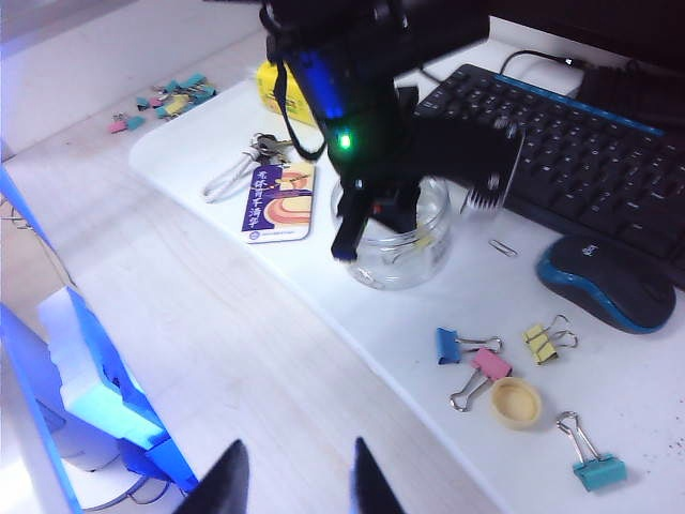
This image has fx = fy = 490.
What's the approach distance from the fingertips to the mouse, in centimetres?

23 cm forward.

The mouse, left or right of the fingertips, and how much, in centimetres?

From here, 19 cm right.

